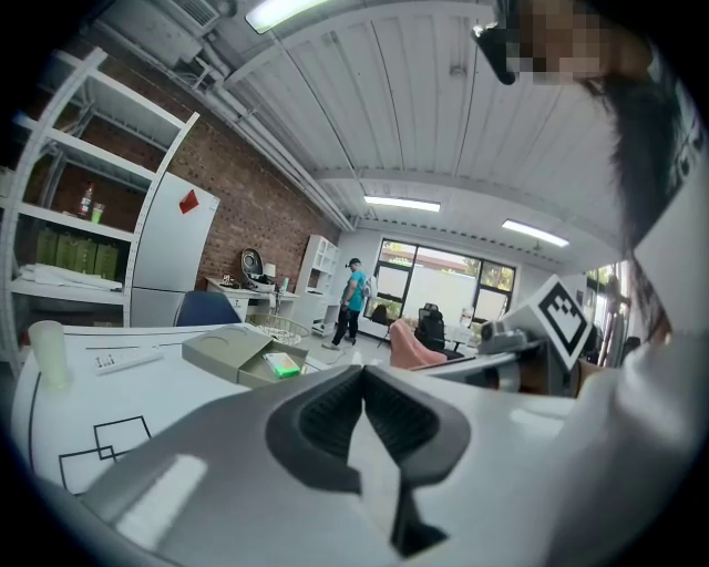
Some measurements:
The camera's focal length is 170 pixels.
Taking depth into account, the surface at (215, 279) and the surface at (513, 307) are 5.84 meters apart.
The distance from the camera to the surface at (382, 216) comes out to 3.87 meters.
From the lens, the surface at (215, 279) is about 1.69 meters away.
